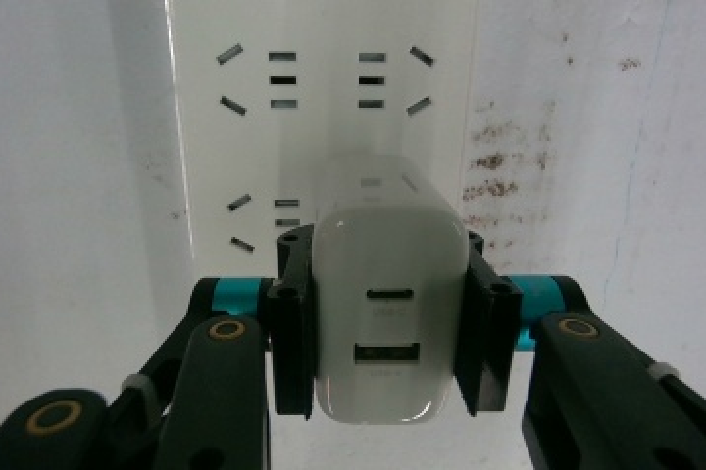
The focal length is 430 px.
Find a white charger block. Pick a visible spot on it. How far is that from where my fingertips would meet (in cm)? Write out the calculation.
Where the fingertips would meet: pixel (364, 259), depth ≈ 11.2 cm
White charger block: pixel (391, 249), depth ≈ 8.1 cm
Ahead = object depth - fingertip depth = 8.1 - 11.2 = -3.1 cm
Right of the fingertips ≈ 0.3 cm
Down from the fingertips ≈ -0.4 cm
Total distance = √(ahead² + right² + down²) = √((-3.1)² + 0.3² + (-0.4)²) = 3.1 cm
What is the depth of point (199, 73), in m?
0.117
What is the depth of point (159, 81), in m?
0.143
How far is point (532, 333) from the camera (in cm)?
8.1
